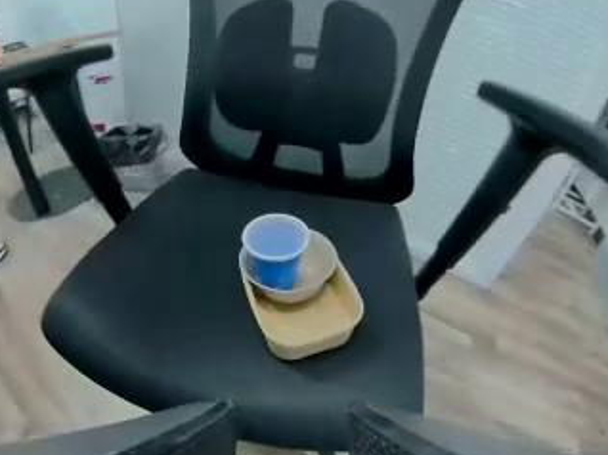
Give me the width of the blue cup at pixel 274,239, please.
=> Around 6.8 cm.
Give me the direct distance from the blue cup at pixel 274,239 to the tray at pixel 306,329.
=> Around 10.6 cm.
